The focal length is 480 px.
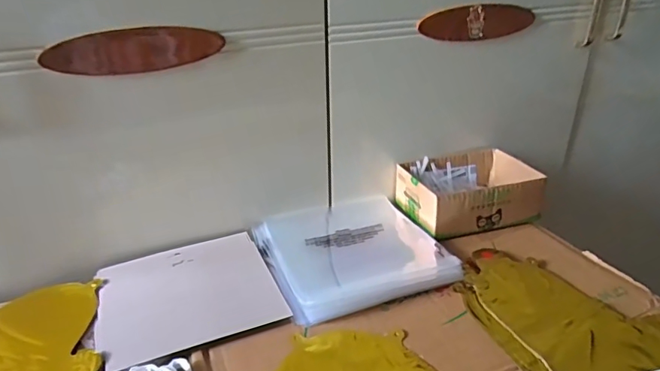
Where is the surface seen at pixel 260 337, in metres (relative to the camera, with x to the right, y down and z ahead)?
(-0.075, 0.164, 0.513)

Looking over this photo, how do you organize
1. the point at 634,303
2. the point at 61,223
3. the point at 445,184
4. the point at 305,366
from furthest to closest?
the point at 445,184 → the point at 61,223 → the point at 634,303 → the point at 305,366

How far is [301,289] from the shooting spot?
1.852 ft

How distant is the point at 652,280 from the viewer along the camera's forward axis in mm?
1315

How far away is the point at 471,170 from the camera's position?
788 millimetres

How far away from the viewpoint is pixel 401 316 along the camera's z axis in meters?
0.54

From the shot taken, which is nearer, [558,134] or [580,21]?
[580,21]

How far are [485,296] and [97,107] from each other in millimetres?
535

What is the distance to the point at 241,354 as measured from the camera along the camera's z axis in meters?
0.49

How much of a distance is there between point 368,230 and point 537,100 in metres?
0.39

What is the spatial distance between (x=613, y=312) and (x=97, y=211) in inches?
25.65

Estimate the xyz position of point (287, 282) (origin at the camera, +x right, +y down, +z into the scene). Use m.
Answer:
(-0.052, 0.117, 0.579)

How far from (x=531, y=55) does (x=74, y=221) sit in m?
0.74

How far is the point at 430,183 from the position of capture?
2.406 ft

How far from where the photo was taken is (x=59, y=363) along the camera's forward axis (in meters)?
0.49

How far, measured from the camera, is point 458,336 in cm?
50.8

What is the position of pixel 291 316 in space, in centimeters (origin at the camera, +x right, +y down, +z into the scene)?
(-4.4, 14.9, 54.1)

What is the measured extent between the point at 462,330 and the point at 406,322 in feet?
0.20

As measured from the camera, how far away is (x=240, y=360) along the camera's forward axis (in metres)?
0.48

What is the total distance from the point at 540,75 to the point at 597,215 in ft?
2.25

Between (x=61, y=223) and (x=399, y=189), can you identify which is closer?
(x=61, y=223)

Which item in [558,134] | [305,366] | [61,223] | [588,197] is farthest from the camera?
[588,197]

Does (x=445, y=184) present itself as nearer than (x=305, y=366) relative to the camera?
No
